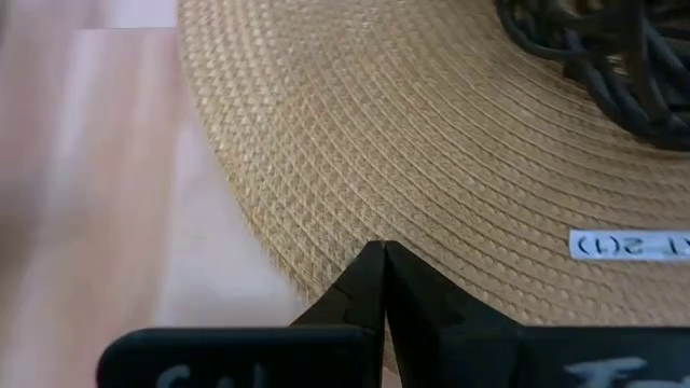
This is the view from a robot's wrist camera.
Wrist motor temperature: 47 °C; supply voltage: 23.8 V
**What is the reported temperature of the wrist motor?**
47 °C

**Which is farther away in this picture, the spot at (264, 283) or the spot at (377, 99)?**
the spot at (377, 99)

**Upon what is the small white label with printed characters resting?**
On the woven mat

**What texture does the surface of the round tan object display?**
It has a woven, braided texture arranged in concentric curves.

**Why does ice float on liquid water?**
Ice floats because it is less dense than liquid water.

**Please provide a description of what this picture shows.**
The picture shows a round woven tan mat on a pale surface, with a dark openwork object and a small printed label on it, and a black gripper in the foreground.

**Report the depth value at the round woven straw mat at (431, 141).**
11.6 cm

